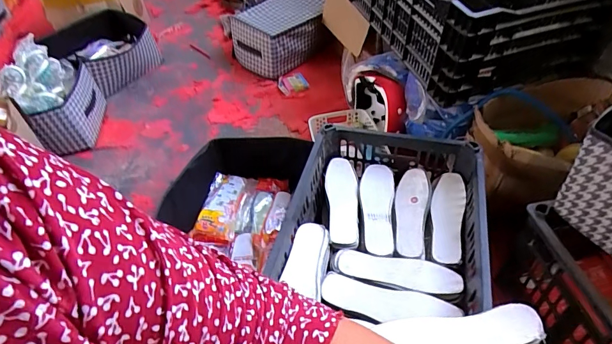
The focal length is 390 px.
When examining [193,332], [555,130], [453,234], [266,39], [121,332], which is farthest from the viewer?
[266,39]

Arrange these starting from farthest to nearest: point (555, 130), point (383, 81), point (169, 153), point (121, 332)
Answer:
point (169, 153) → point (383, 81) → point (555, 130) → point (121, 332)

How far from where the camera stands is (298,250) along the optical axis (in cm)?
72.8

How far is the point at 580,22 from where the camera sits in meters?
0.850

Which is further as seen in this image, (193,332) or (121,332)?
(193,332)

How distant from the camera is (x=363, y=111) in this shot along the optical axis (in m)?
1.269

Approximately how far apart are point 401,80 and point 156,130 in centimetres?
87.8

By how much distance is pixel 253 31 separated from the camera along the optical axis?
162.1 centimetres

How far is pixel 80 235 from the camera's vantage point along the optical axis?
190mm

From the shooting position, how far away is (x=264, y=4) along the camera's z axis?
6.104ft

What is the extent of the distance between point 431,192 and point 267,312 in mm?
663

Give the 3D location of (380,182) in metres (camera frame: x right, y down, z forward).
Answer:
(0.164, 0.023, 0.865)

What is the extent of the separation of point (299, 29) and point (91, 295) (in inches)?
62.41

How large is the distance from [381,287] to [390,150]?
1.025 ft

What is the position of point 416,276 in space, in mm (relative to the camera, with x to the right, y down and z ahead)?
(202, 190, 717)

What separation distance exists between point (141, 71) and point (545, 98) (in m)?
1.615

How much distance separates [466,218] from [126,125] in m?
1.312

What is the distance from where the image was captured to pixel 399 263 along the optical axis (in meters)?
0.741

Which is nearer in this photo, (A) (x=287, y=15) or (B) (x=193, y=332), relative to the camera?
(B) (x=193, y=332)

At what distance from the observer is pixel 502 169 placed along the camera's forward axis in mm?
843

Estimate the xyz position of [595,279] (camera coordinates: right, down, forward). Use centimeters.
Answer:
(59.4, 21.9, 80.6)

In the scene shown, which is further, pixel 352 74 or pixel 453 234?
pixel 352 74

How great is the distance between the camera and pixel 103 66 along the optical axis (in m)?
1.648
